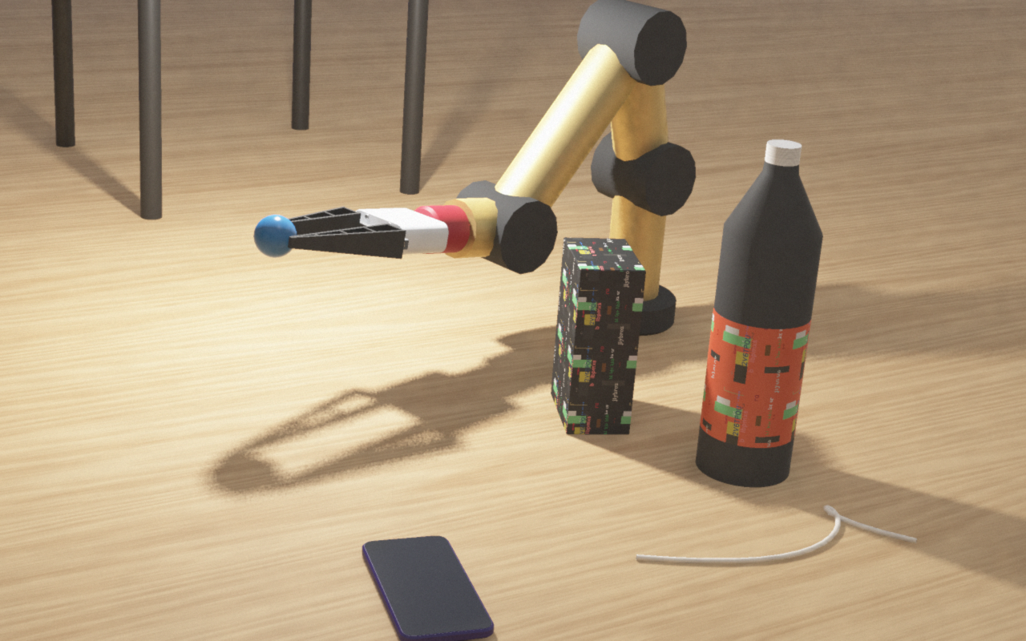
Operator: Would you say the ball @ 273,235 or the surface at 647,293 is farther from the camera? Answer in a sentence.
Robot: The surface at 647,293 lies farther out.
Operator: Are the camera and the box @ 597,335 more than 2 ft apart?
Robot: Yep
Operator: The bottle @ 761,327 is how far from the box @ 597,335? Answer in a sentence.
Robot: I get 0.6 ft.
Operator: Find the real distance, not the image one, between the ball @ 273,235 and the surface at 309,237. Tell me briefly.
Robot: ~0.1 ft
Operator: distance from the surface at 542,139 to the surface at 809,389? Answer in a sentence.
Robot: I'd say 1.3 ft.
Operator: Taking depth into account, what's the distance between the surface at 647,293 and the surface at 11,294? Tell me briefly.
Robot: About 2.3 ft apart.
